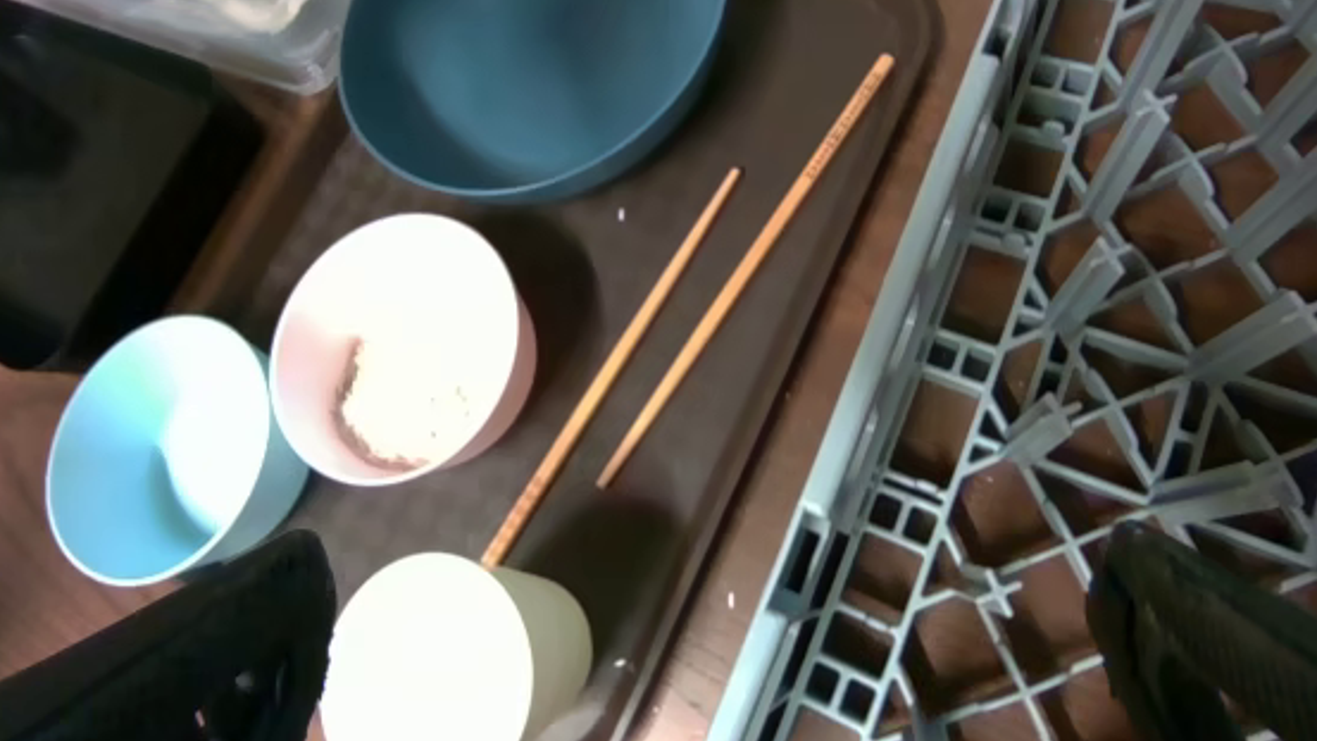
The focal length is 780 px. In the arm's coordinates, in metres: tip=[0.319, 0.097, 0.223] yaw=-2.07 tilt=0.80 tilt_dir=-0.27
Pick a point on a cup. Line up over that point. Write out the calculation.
Cup: pixel (175, 472)
Spot straight below the gripper: (818, 590)
Gap right in the image ≈ -0.323 m
Gap up in the image ≈ 0.052 m
Image right, in the arm's axes = (cos(yaw), sin(yaw)) = (cos(-2.07), sin(-2.07)) = (-0.479, -0.878)
Image up, in the arm's axes = (-sin(yaw), cos(yaw)) = (0.878, -0.479)
Move = gap right × image right + gap up × image up = -0.323 × (-0.479, -0.878) + 0.052 × (0.878, -0.479) = (0.200, 0.259) m
Goal = tip + move = (0.319, 0.097) + (0.200, 0.259) = (0.519, 0.356) m
Length of the move = √(0.200² + 0.259²) = 0.327 m
Already lined up (within 0.02 m)? 0.327 ≥ 0.02, so no
